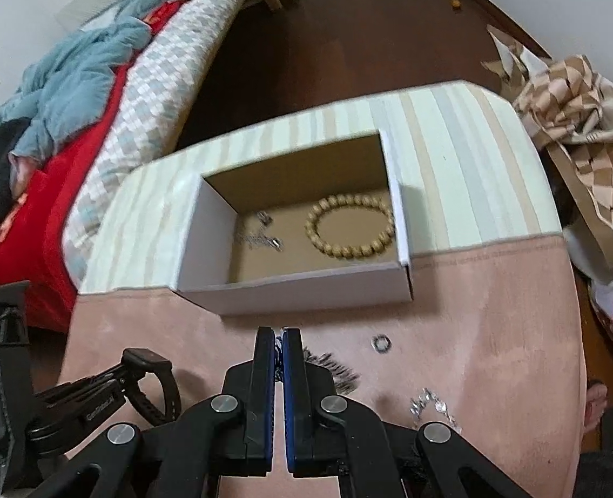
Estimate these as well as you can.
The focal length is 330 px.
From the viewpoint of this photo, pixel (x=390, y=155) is 234 mm away.
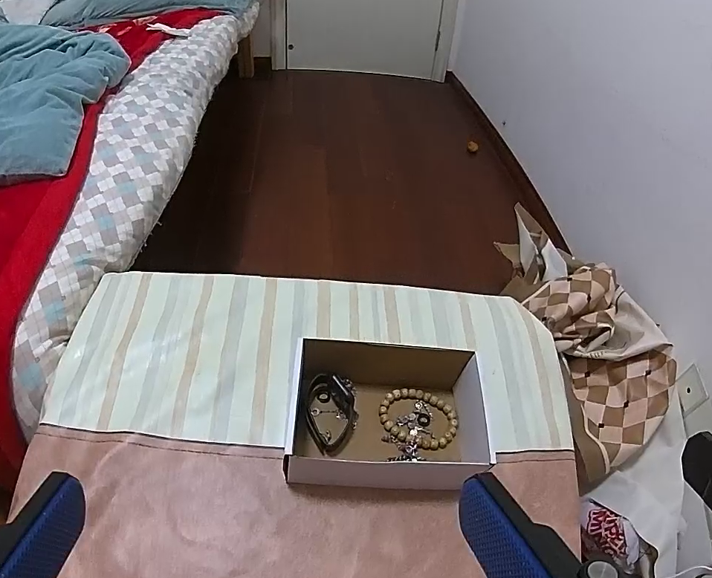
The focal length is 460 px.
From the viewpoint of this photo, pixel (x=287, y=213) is 1370 mm away.
